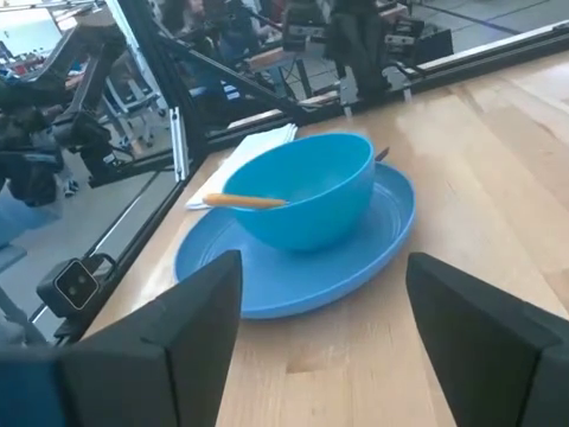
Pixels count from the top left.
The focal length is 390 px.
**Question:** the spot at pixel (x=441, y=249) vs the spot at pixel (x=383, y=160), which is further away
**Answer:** the spot at pixel (x=383, y=160)

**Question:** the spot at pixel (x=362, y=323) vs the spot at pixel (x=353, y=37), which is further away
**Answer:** the spot at pixel (x=353, y=37)

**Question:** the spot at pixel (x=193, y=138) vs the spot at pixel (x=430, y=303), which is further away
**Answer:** the spot at pixel (x=193, y=138)

